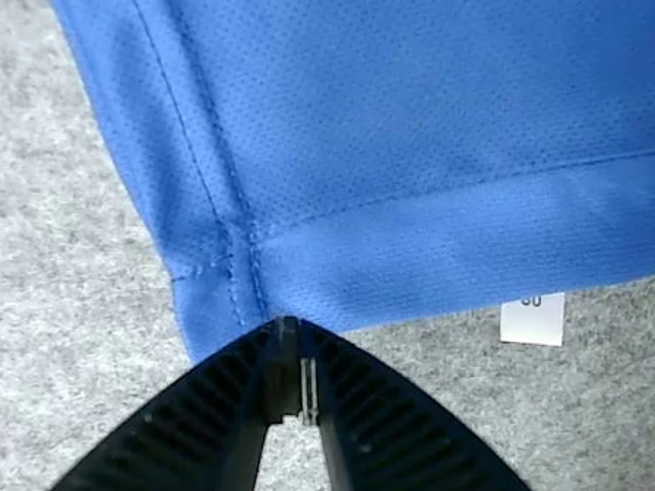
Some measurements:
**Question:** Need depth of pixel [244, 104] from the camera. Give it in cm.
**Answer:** 12.6 centimeters

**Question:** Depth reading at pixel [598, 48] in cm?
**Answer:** 12.3 centimeters

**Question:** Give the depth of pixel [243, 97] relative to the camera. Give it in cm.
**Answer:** 12.6 centimeters

